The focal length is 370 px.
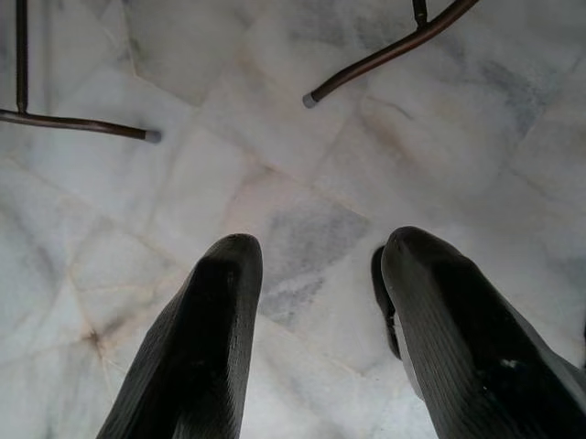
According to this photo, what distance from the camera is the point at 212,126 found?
0.74 metres

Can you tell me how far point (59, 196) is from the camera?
81.2 centimetres

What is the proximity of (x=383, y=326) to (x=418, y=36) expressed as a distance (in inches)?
18.58

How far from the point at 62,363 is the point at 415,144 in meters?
0.82

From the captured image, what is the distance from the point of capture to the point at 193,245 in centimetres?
71.4

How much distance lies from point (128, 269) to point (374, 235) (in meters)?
0.49

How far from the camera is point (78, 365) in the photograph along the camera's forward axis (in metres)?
0.75

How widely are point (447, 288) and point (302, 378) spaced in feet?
2.12

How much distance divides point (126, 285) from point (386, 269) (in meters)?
0.74

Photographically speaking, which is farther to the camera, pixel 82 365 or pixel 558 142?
pixel 82 365

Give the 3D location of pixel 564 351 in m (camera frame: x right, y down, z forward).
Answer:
(0.430, 0.207, 0.589)

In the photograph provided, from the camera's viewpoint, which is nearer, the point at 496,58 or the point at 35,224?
the point at 496,58

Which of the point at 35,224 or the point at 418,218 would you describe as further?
the point at 35,224

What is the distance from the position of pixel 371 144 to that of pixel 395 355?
374 millimetres

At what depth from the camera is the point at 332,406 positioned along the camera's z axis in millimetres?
647

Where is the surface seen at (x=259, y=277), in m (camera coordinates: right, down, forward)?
(-0.010, 0.015, 0.099)

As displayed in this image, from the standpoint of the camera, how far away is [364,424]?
637mm

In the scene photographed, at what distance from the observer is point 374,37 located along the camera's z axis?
682 millimetres

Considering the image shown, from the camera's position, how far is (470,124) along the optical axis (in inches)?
25.37

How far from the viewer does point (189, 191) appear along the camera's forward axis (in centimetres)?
72.8

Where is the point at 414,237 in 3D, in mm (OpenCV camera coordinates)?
(30, 4, 93)
